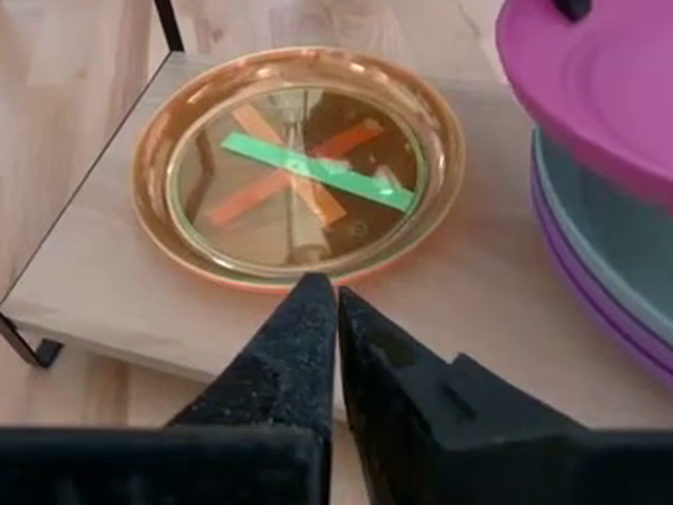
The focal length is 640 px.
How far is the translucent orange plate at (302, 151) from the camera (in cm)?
29.7
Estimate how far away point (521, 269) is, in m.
0.265
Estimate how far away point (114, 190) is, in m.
0.319
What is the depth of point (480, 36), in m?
0.438
